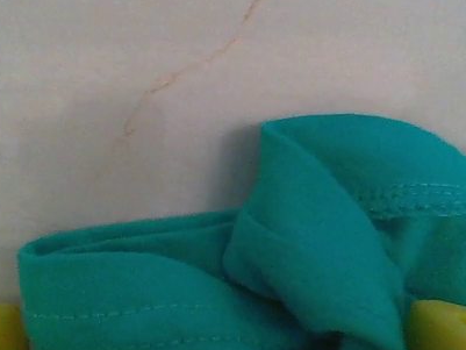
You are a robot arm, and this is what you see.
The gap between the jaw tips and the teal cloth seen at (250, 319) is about 10 mm.
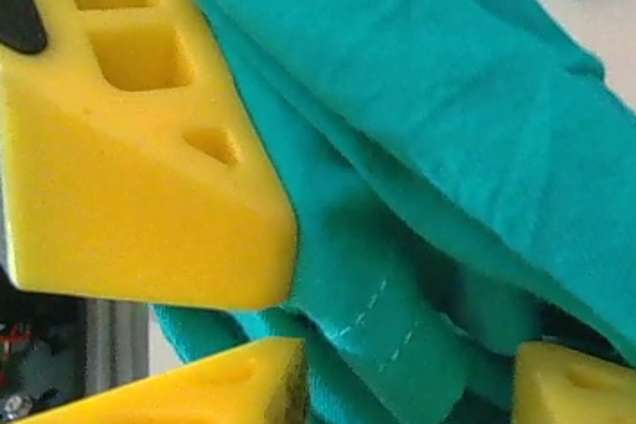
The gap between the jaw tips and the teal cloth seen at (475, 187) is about 37 mm.
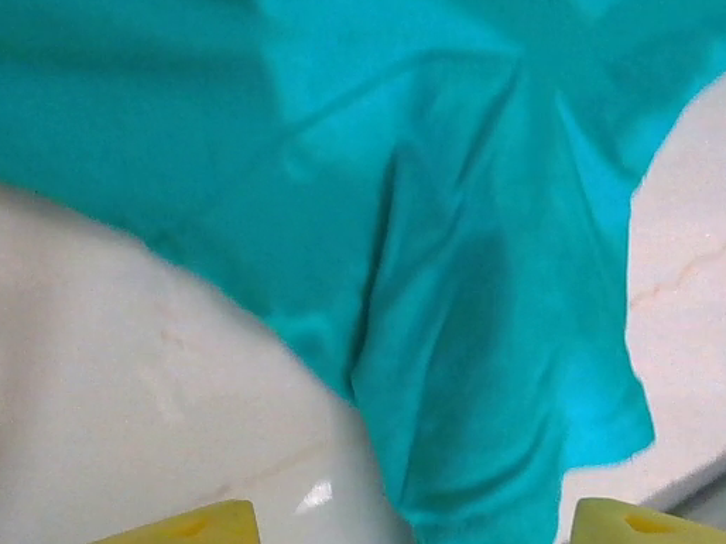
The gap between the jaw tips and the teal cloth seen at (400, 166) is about 85 mm.
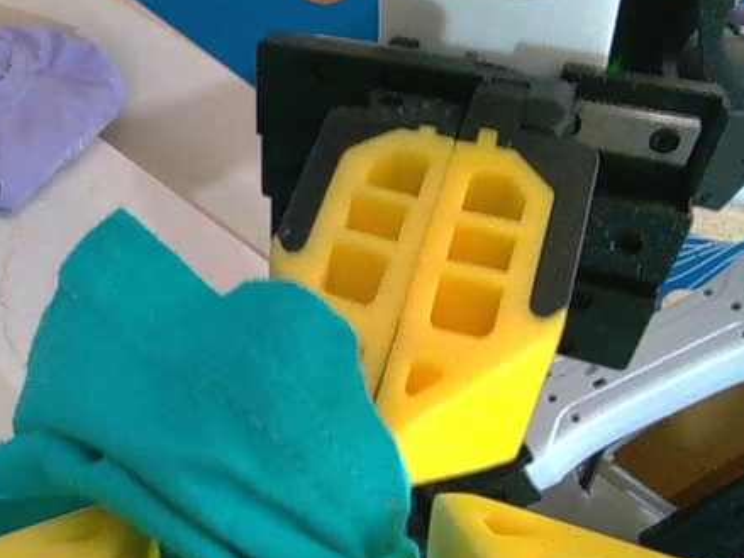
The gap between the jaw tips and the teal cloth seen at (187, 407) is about 30 mm.
